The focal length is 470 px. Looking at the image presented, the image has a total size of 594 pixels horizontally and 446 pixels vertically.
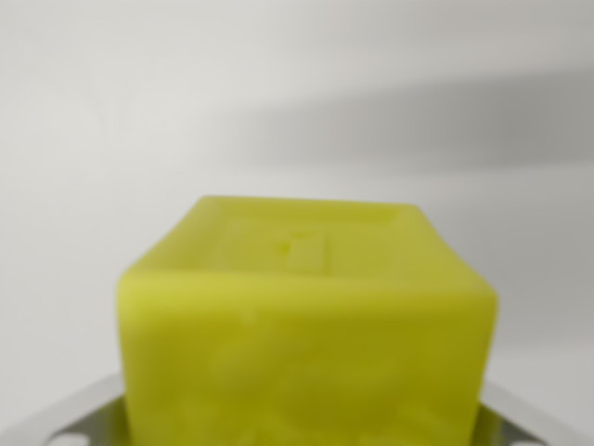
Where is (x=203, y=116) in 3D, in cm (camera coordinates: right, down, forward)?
(-7.4, -8.0, 34.8)

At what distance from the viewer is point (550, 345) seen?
1.307ft

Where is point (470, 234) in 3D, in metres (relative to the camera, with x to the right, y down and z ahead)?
(0.131, 0.008, 0.372)

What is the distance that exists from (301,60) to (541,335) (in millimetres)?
296

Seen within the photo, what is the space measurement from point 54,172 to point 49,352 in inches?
6.21

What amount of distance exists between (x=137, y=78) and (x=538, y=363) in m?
0.395

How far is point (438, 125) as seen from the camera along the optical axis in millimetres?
348

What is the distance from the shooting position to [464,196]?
1.191 ft

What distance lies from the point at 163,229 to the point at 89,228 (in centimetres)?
5.8

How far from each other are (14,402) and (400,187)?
15.12 inches

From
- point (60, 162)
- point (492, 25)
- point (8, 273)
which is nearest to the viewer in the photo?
point (492, 25)

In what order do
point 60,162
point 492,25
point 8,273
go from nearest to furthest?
1. point 492,25
2. point 60,162
3. point 8,273

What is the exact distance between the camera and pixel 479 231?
0.371 metres

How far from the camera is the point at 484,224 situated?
0.369m

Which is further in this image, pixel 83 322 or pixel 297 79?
pixel 83 322

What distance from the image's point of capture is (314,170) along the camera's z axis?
35.8cm

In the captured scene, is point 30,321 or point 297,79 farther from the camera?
point 30,321

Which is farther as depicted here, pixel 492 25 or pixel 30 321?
pixel 30 321

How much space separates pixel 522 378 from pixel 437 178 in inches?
7.65

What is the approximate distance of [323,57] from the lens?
1.101ft

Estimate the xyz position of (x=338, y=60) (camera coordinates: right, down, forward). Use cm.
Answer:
(2.4, -11.6, 33.6)

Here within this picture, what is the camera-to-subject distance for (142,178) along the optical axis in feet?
1.189

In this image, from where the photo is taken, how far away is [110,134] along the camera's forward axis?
1.159 ft
